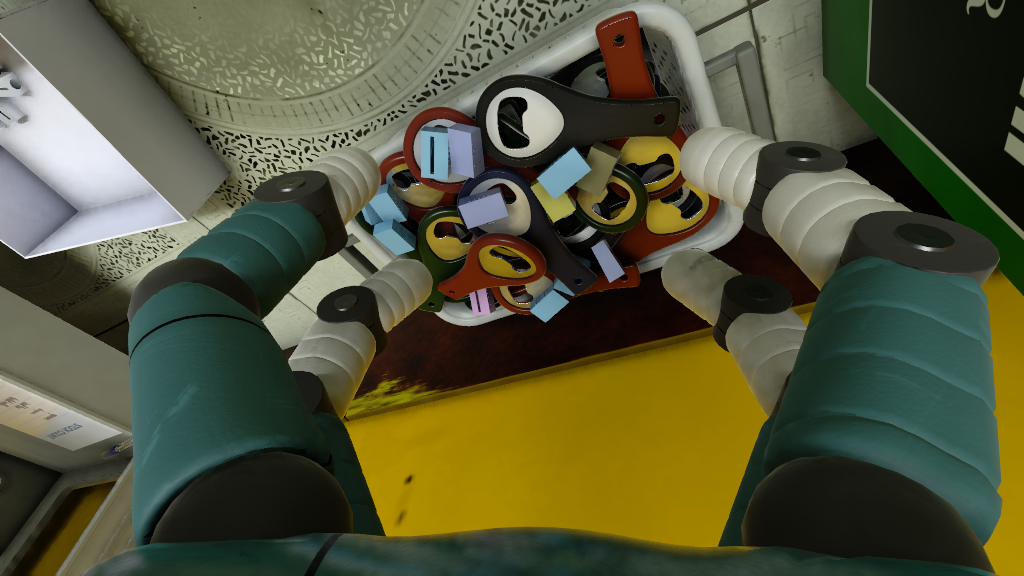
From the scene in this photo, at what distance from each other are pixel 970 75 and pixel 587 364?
0.254 meters

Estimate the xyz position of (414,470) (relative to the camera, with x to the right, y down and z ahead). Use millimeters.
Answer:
(-79, 148, 376)

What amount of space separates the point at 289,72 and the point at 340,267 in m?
0.203

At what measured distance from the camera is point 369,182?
0.394 feet

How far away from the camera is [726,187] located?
0.107m

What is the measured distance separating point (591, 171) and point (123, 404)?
0.542 m

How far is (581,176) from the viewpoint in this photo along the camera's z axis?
0.253 meters

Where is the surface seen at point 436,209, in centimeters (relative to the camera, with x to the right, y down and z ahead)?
(-5.1, -5.3, 31.5)

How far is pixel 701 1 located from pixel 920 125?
0.479 feet

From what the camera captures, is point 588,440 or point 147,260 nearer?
point 588,440

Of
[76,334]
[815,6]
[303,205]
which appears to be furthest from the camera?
[76,334]

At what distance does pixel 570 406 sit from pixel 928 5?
0.280 metres

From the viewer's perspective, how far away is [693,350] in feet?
1.039

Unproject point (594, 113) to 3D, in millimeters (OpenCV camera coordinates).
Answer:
(43, -92, 244)

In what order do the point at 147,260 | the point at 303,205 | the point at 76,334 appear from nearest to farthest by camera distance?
the point at 303,205 → the point at 76,334 → the point at 147,260

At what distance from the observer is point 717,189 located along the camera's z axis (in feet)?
0.363

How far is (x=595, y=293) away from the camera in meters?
0.386

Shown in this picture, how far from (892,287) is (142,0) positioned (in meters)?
0.440

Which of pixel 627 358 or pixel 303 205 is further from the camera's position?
pixel 627 358

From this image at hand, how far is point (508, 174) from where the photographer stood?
0.270m

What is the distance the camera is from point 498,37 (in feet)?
1.027

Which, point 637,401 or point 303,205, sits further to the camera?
point 637,401

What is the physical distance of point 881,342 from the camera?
0.175 feet
